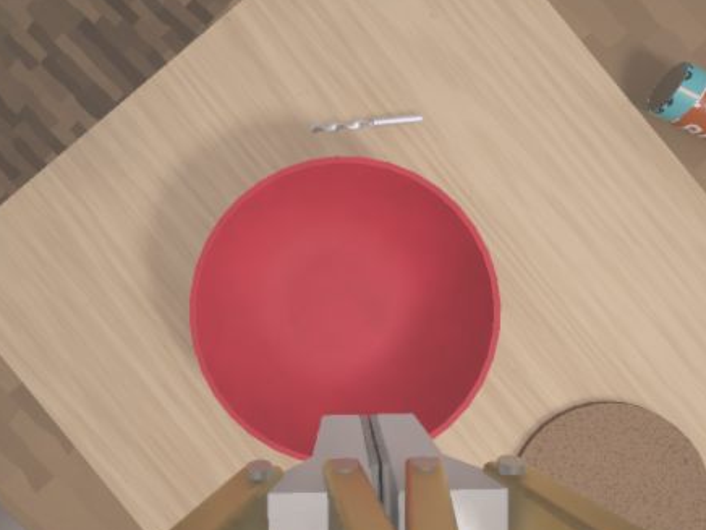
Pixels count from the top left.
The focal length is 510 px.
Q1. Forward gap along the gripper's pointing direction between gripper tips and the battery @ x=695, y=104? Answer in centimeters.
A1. Estimated 12.6 centimeters.

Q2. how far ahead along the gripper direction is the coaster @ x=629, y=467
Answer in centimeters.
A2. 13.7 centimeters ahead.

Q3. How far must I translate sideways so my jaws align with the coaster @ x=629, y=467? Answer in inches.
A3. 5.8 inches to the right, roughly.

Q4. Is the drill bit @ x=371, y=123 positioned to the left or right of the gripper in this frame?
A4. Hmm, right.

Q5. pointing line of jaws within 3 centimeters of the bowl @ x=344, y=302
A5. Yes.

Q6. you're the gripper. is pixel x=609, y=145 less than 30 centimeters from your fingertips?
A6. Yes.

